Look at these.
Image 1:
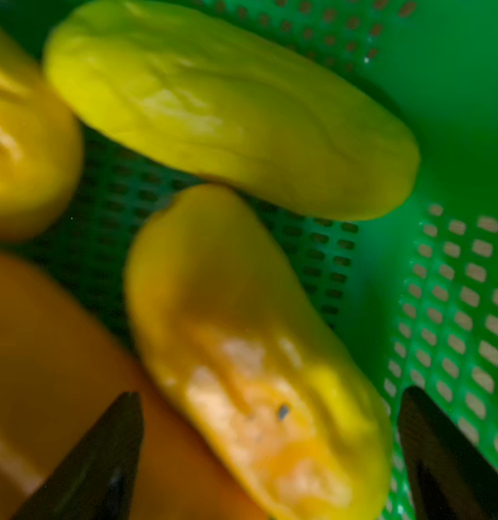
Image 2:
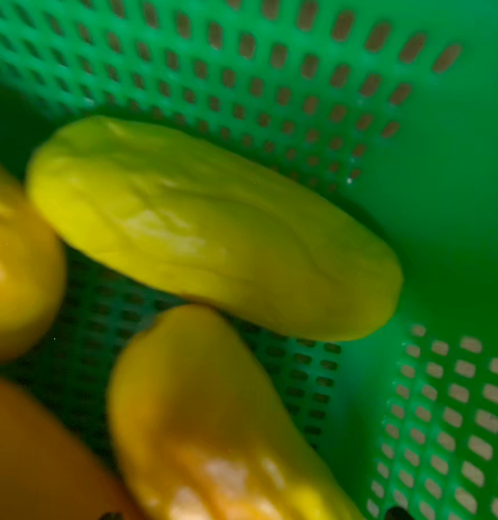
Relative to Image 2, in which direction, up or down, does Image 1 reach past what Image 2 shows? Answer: Down
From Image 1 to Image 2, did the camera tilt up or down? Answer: Up
